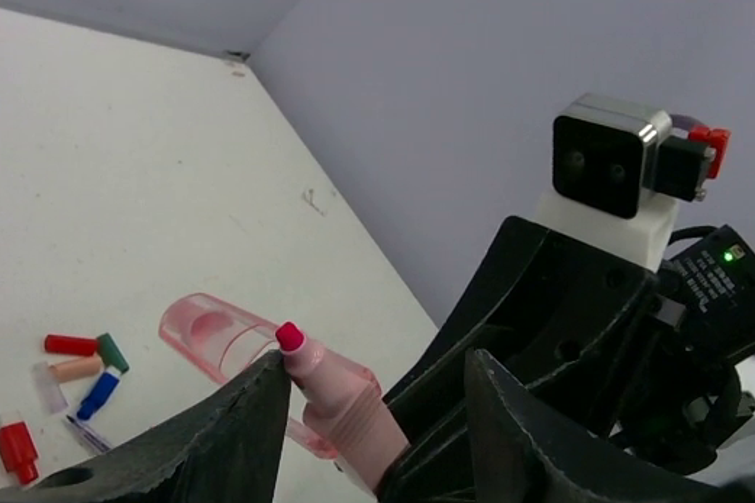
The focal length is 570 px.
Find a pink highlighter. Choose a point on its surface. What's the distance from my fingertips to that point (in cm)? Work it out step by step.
Where the fingertips would meet: at (384, 355), depth ≈ 14.8 cm
Pink highlighter: at (347, 410), depth ≈ 14.6 cm
Ahead = object depth − fingertip depth = 14.6 − 14.8 = -0.2 cm
Right of the fingertips ≈ -1.0 cm
Down from the fingertips ≈ 1.4 cm
Distance = √(ahead² + right² + down²) = √((-0.2)² + (-1.0)² + 1.4²) = 1.7 cm
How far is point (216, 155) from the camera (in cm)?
66.3
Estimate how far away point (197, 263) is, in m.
0.531
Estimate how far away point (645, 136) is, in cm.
20.8
